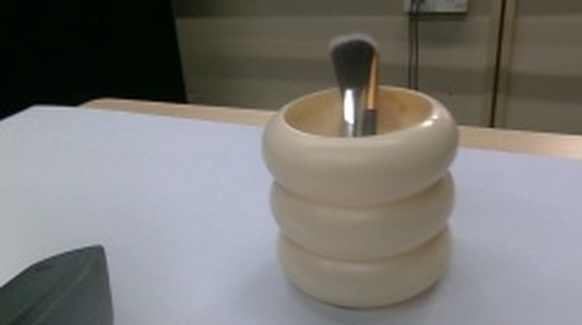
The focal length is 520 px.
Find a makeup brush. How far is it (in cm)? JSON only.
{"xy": [352, 46], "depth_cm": 28.4}
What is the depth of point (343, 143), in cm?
24.0
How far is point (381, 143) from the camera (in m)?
0.236
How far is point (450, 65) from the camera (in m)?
1.498
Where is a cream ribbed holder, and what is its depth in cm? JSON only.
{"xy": [359, 188], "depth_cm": 24.0}
